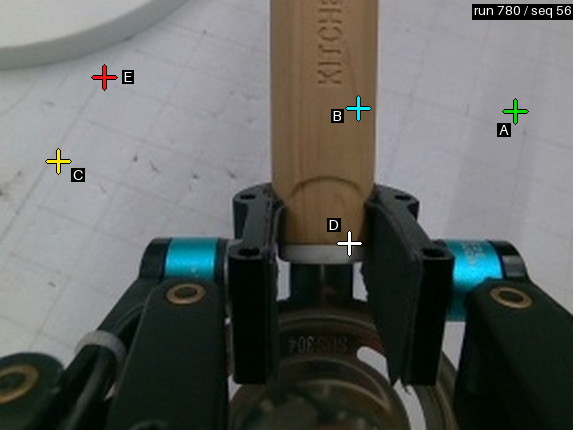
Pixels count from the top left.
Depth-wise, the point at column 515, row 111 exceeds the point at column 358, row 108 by 10.7 centimeters.
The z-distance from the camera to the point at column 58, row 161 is 17.4 centimeters.
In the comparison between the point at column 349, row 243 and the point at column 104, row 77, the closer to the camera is the point at column 349, row 243.
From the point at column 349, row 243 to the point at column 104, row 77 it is 15.0 centimeters.
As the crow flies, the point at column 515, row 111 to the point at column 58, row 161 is 18.7 centimeters.
